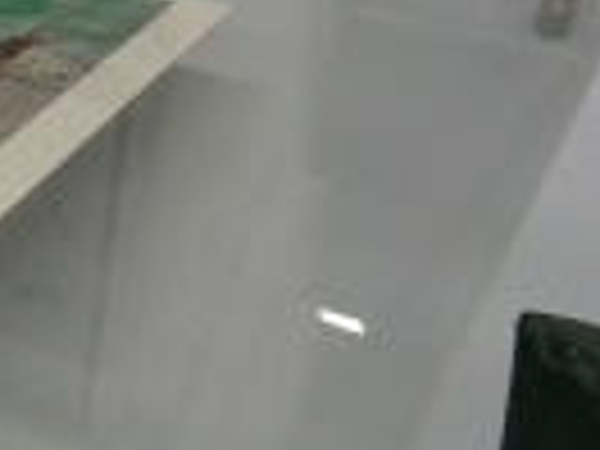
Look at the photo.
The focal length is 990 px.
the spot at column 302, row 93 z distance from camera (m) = 0.245
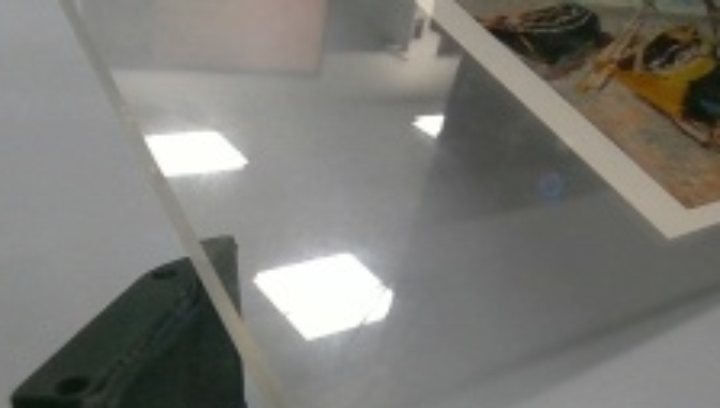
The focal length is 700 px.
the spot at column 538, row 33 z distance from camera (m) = 0.176
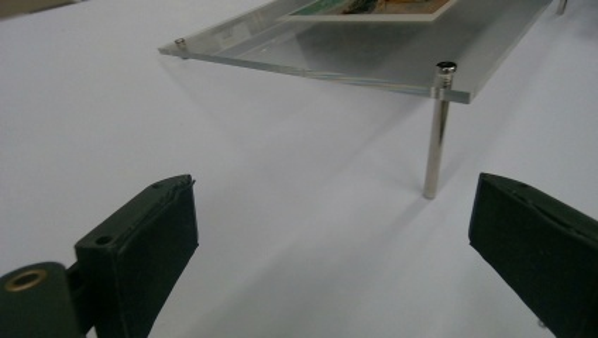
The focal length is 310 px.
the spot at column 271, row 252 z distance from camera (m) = 0.141
